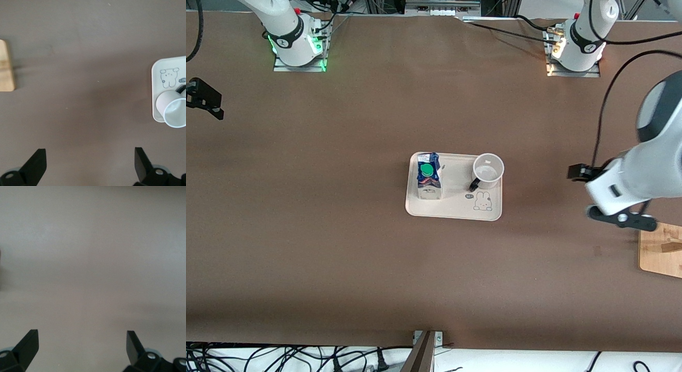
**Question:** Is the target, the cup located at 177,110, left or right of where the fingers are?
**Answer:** Right

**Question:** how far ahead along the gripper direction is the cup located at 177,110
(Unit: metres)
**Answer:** 0.344 metres

